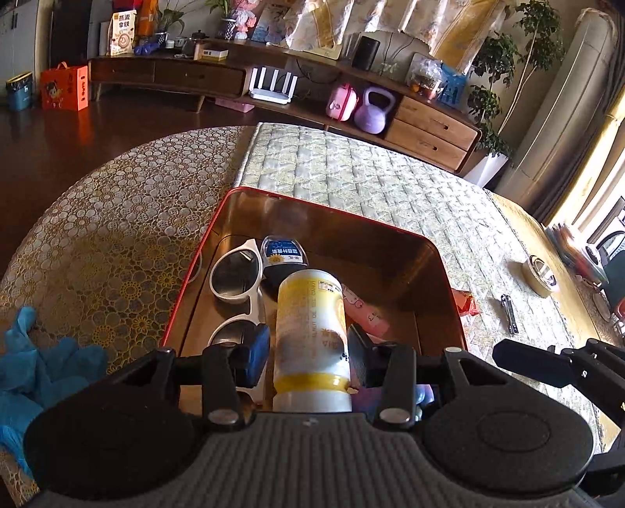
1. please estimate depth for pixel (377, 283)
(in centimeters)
27.1cm
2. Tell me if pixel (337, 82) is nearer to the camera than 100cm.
no
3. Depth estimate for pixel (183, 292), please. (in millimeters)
143mm
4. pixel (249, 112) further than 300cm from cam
no
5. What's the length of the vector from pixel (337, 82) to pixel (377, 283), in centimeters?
163.1cm
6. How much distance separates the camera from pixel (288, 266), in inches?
9.1in
